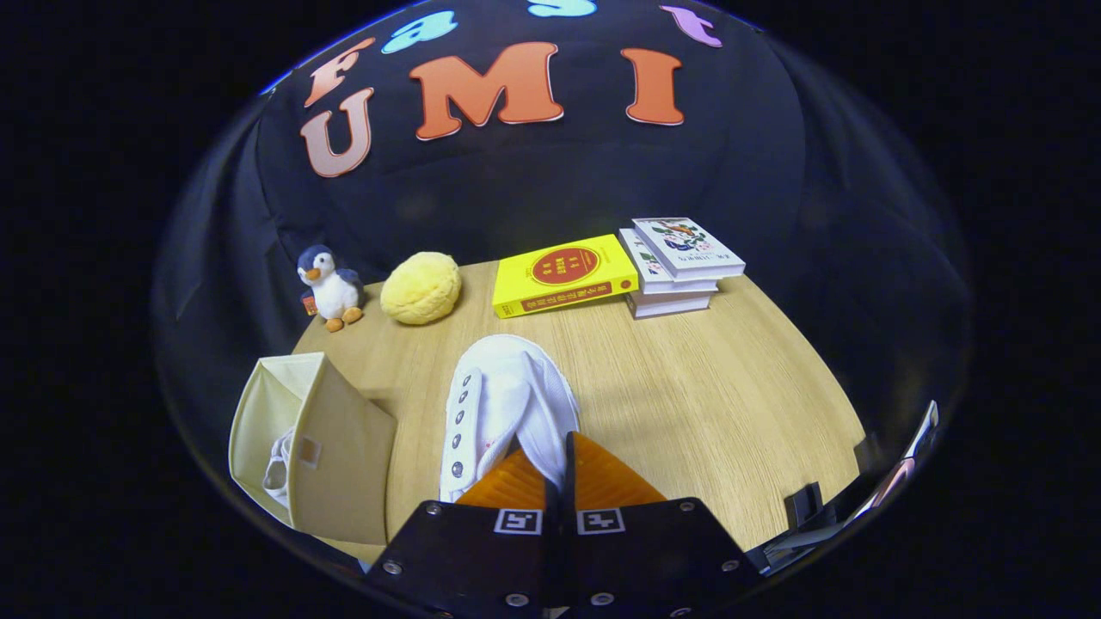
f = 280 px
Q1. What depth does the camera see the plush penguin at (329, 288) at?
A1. Approx. 48.8 cm.

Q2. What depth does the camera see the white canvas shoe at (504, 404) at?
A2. Approx. 13.3 cm.

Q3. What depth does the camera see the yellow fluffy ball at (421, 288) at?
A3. Approx. 45.7 cm.

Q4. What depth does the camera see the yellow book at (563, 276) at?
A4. Approx. 48.5 cm.

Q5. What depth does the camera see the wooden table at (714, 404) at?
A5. Approx. 31.2 cm.

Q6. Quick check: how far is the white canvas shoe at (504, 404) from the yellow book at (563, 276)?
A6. Approx. 37.9 cm.

